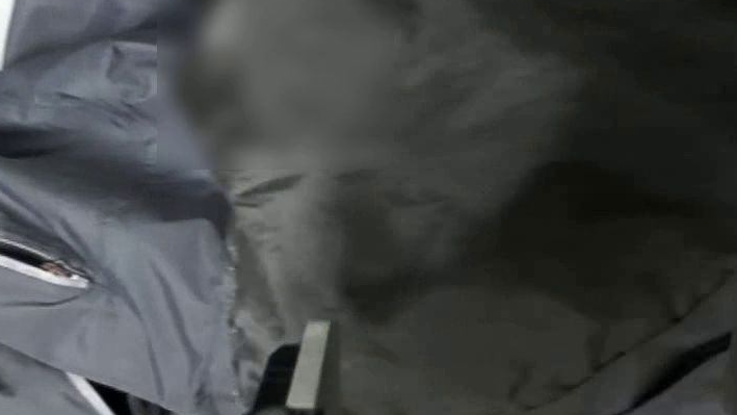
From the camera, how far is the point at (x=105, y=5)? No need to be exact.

Approx. 406 mm

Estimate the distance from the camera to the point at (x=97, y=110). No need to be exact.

Approx. 373 mm

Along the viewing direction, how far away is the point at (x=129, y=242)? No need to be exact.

Approx. 360 mm

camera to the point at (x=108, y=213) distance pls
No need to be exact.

Approx. 368 mm

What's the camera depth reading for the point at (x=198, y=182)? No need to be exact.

Approx. 385 mm

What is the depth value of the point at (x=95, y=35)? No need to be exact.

Approx. 403 mm

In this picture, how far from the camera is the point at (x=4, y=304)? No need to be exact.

Approx. 398 mm

